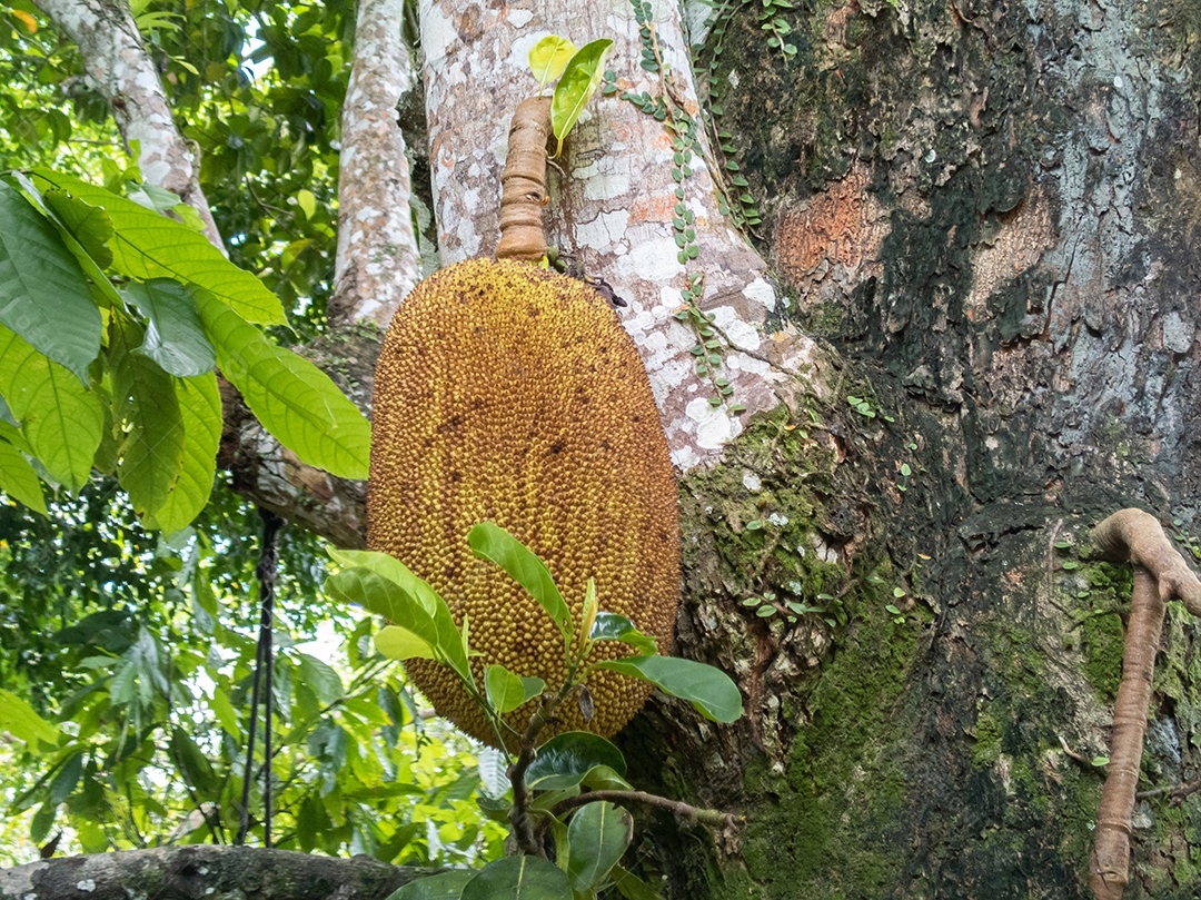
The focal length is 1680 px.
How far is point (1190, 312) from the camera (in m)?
1.626
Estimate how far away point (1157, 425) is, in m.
1.587
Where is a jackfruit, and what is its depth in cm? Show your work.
Location: (526, 468)
Endpoints: (476, 259), (576, 729)
Span in the image = sqrt((576 - 476)^2 + (729 - 259)^2) = 481 px
Real span: about 41.5 cm
Depth = focal length * real span / span in the image = 1680 * 41.5 / 481 = 144.9 cm
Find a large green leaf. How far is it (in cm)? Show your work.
Location: (170, 250)
Endpoints: (33, 170), (284, 319)
Span in the image = sqrt((284 - 33)^2 + (319 - 170)^2) = 292 px
Real span: about 22.3 cm
Depth = focal length * real span / span in the image = 1680 * 22.3 / 292 = 128.3 cm
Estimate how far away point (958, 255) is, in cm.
168.2
